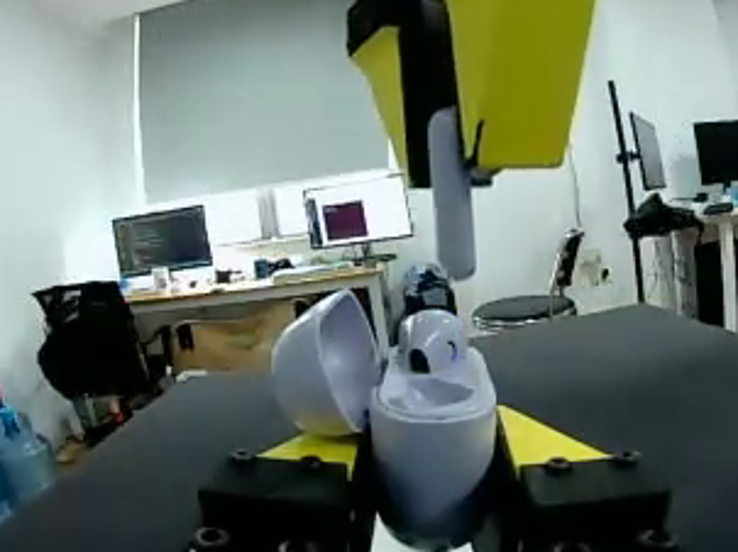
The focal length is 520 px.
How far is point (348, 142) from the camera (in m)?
2.850
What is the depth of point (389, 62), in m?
0.105
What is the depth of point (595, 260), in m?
2.950
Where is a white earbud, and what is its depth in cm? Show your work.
Pixel: (450, 211)
Edges: (443, 108), (459, 278)
Size in pixels = sqrt((459 - 443)^2 + (278 - 108)^2) = 171 px
Physical size ≈ 3.1 cm
Depth = focal length * physical size / size in pixels = 520 * 3.1 / 171 = 9.4 cm
